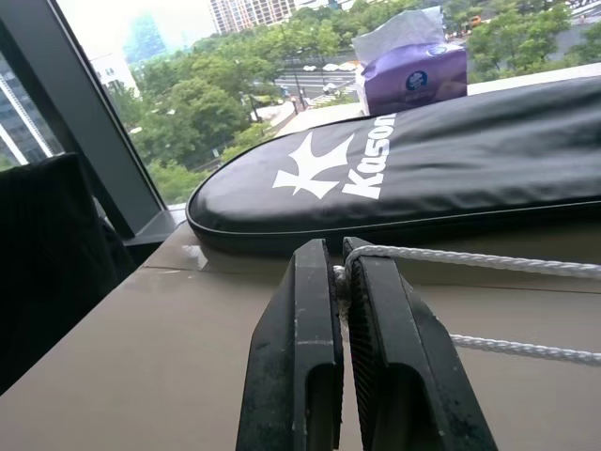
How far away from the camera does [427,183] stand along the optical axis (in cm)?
22.7

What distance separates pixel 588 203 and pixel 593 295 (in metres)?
0.05

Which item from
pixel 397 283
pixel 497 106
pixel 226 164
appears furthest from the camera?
pixel 226 164

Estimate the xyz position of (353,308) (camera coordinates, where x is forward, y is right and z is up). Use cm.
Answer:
(7.9, 1.1, -1.8)

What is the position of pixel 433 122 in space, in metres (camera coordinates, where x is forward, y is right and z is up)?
(0.288, 0.104, 0.081)

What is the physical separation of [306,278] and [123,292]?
0.30 meters

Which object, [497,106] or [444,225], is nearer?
[444,225]

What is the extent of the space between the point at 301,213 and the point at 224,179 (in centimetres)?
13.3

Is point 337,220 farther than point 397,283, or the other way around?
point 337,220

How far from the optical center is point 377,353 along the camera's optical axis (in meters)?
0.06

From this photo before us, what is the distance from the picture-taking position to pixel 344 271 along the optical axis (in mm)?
88

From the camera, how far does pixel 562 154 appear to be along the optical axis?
0.700ft

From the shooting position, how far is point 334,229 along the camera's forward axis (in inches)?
9.23

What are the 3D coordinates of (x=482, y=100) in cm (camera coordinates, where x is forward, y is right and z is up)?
(29.1, 14.5, 10.0)

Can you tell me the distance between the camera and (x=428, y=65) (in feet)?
1.18

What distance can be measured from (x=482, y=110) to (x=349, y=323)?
25.6cm

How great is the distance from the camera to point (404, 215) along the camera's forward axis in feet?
0.72

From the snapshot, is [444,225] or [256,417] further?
[444,225]

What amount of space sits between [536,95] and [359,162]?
0.453 ft

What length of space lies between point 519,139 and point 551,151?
0.02m

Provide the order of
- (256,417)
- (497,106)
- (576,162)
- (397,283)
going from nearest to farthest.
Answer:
1. (256,417)
2. (397,283)
3. (576,162)
4. (497,106)

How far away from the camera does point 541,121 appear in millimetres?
245

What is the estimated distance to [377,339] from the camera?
6.2 centimetres
